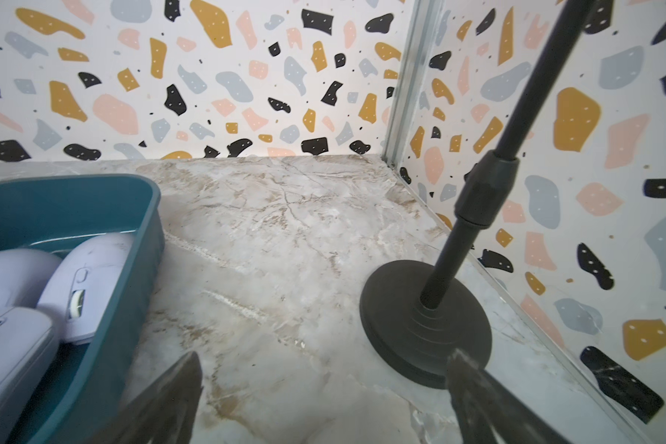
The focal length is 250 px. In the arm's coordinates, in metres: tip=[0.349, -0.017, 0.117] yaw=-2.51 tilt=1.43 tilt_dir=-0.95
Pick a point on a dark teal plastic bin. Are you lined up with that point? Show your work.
Dark teal plastic bin: pixel (47, 214)
Where the gripper would land, going straight down: below the picture
Error right in the picture ≈ -0.271 m
Error up in the picture ≈ 0.153 m
Picture right, in the arm's axes = (cos(yaw), sin(yaw)) = (cos(-2.51), sin(-2.51)) = (-0.807, -0.590)
Picture up, in the arm's axes = (-sin(yaw), cos(yaw)) = (0.590, -0.807)
Move = error right * picture right + error up * picture up = -0.271 * (-0.807, -0.590) + 0.153 * (0.590, -0.807) = (0.309, 0.036) m
New position = tip + move = (0.349, -0.017) + (0.309, 0.036) = (0.658, 0.019) m
Distance to move = sqrt(0.309^2 + 0.036^2) = 0.311 m
Lined up (within 0.02 m)? 0.311 >= 0.02, so no
